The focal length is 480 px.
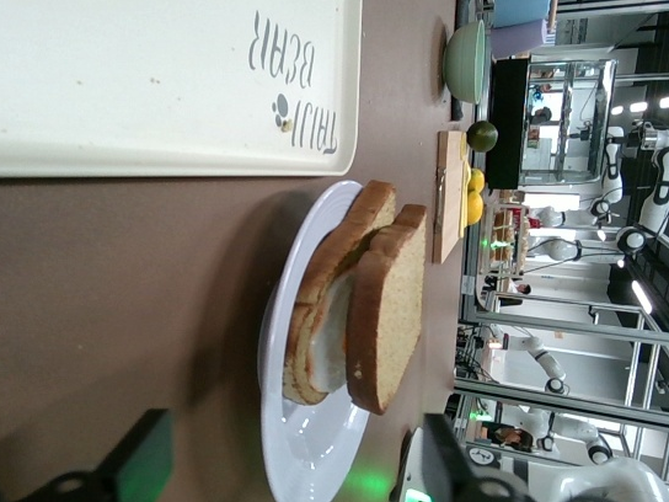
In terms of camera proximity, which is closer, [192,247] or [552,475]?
[192,247]

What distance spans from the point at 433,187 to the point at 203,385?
0.656 m

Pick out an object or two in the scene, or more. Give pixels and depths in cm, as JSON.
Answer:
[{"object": "plate", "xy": [311, 460], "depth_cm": 31.5}]

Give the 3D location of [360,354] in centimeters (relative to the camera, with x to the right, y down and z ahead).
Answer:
(1.5, 5.9, 26.9)

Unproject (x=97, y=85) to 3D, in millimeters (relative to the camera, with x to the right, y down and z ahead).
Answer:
(-80, -56, 159)

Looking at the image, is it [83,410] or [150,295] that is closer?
[83,410]

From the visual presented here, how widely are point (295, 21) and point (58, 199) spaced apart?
19.6 cm

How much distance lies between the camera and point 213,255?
0.233 m

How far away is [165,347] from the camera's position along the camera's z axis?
205mm

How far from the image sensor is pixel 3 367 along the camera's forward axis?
0.452 feet

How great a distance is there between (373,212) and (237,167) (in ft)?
0.351

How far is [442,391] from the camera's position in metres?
1.184

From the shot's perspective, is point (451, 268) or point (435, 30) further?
point (451, 268)

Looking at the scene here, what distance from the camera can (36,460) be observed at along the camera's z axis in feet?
0.491

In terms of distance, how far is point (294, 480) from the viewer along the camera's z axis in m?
0.273

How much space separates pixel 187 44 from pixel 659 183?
248.0 cm

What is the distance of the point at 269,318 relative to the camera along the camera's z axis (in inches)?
10.61

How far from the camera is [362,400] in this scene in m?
0.285
